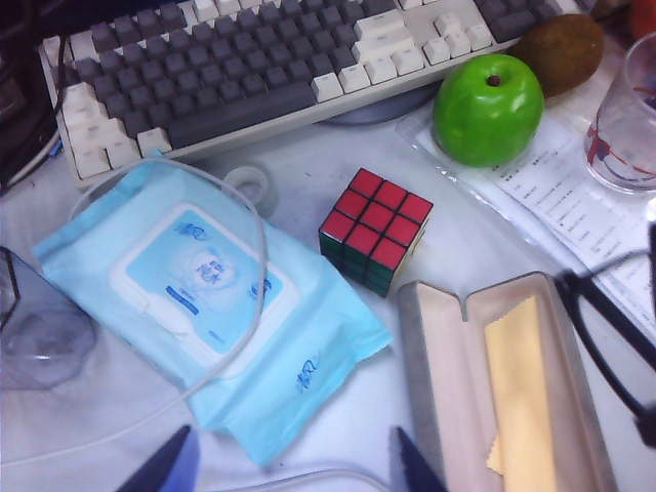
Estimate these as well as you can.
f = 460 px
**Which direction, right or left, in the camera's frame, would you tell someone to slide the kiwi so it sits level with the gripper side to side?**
Left.

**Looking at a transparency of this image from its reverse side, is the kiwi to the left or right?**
Left.

